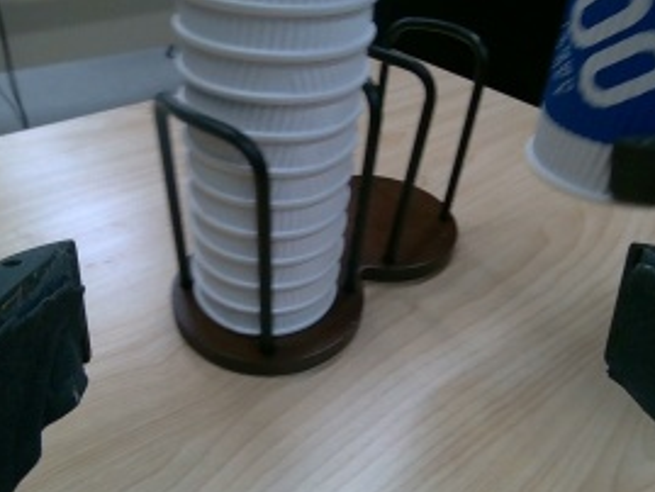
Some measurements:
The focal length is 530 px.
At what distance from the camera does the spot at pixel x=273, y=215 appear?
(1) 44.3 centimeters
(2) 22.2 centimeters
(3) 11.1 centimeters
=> 2
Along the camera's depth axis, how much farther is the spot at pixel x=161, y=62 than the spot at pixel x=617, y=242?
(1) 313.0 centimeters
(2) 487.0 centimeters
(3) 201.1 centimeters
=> 3
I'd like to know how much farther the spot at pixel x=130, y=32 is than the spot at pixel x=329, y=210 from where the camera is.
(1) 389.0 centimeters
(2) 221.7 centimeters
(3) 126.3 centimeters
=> 3
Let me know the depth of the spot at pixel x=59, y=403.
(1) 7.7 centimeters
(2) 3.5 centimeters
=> 1
